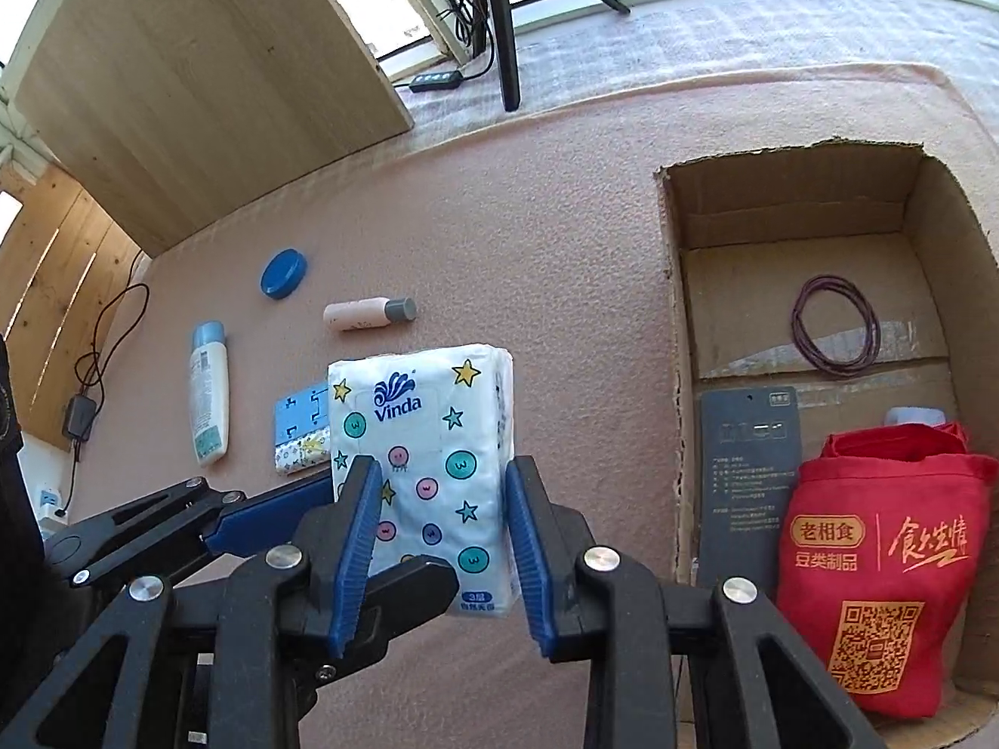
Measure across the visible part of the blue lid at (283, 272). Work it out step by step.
True size ~ 5.3 cm
Opposite edges: (267, 298), (299, 250)
Size in the image = sqrt((299 - 267)**2 + (298 - 250)**2) = 58 px
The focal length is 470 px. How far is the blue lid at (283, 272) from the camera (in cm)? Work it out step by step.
Distance from the camera = focal length * true size / size in the image = 470 * 5.3 / 58 = 42.9 cm
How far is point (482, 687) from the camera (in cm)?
19.1
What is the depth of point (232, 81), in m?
0.413
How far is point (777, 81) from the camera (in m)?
0.248
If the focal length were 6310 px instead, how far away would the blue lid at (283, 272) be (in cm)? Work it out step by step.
Distance from the camera = focal length * true size / size in the image = 6310 * 5.3 / 58 = 576.6 cm
